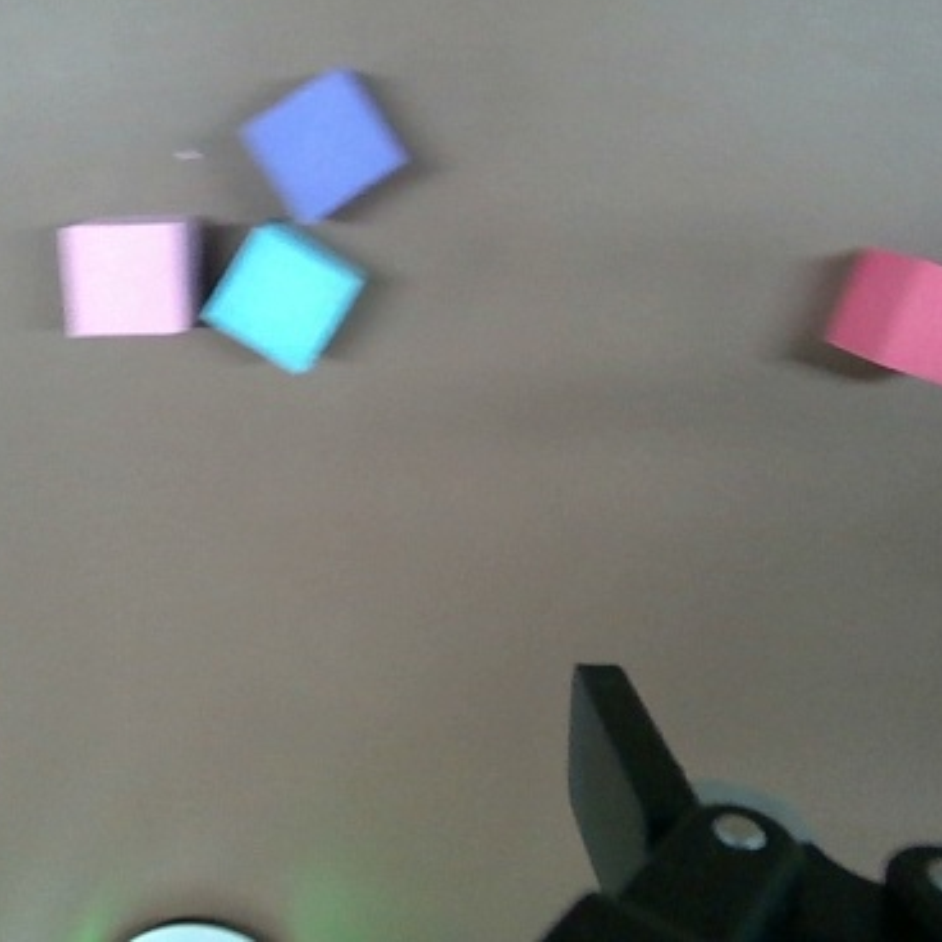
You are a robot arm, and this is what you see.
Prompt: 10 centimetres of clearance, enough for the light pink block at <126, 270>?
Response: yep

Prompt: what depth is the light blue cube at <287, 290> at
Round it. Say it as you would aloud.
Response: fifty-three centimetres

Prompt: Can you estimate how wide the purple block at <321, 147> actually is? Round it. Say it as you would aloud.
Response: seven centimetres

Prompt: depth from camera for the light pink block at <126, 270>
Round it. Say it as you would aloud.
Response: fifty-four centimetres

